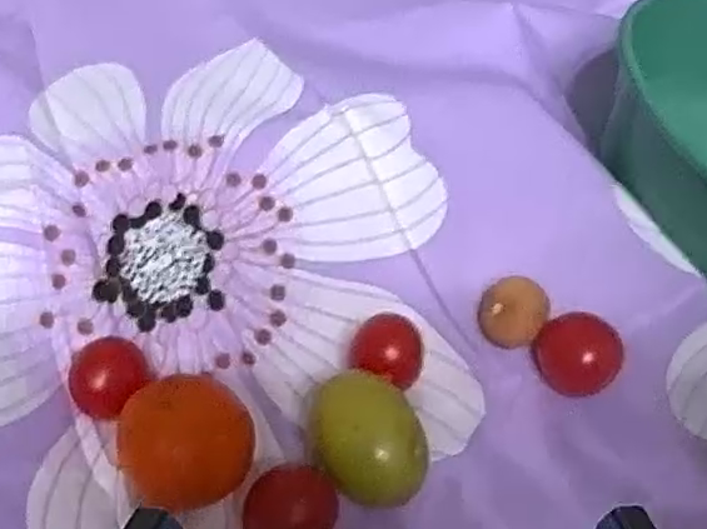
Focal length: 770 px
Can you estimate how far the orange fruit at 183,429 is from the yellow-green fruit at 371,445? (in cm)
6 cm
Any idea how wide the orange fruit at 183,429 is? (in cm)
4 cm
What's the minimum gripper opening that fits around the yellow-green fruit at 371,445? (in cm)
4 cm
